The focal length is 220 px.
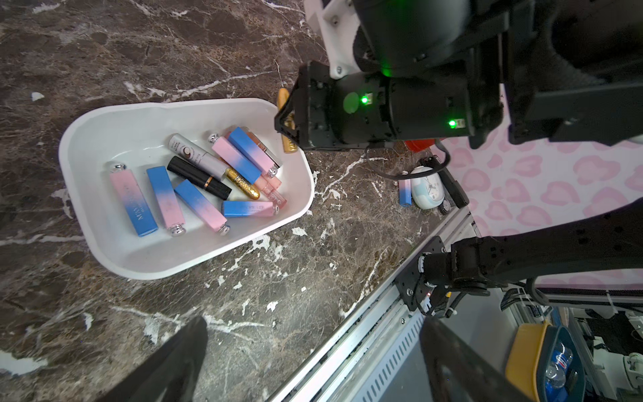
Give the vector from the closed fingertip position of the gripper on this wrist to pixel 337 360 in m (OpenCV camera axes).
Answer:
(0.038, 0.184, 0.256)

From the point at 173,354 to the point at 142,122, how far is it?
261 millimetres

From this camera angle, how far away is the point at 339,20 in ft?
0.65

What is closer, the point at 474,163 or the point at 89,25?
the point at 89,25

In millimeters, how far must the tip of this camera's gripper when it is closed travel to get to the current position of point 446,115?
136

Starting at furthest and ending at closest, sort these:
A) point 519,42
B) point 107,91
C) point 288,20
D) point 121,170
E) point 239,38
point 288,20, point 239,38, point 107,91, point 121,170, point 519,42

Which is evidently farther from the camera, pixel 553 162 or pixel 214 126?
pixel 553 162

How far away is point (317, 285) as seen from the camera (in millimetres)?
365

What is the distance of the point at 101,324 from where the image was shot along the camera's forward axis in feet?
0.74

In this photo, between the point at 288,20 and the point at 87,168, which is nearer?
the point at 87,168

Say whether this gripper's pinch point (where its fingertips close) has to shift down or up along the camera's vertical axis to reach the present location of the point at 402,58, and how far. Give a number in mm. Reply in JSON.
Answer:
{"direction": "up", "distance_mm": 120}

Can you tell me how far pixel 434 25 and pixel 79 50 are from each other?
39.1 cm

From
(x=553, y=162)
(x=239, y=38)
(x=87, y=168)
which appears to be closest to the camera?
(x=87, y=168)

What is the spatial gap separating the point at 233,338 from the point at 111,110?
27.2 centimetres

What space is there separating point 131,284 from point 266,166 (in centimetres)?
20.3

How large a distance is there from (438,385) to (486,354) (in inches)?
26.32

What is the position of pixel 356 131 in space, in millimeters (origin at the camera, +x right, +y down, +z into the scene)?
(36, -54, 189)

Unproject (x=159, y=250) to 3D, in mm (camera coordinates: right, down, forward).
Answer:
(-181, 56, 264)

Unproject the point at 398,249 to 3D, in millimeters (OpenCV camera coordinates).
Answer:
(183, 99, 487)

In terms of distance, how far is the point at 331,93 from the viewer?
19.7 centimetres

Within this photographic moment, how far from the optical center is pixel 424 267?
483 millimetres

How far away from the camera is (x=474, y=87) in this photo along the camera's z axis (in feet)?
0.42

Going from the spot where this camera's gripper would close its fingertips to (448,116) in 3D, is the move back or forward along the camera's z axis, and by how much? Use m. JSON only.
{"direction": "forward", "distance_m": 0.043}

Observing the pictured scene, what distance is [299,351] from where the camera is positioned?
324mm

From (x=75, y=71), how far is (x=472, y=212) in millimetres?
907

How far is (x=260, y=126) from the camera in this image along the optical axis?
0.35m

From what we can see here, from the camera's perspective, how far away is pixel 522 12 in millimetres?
105
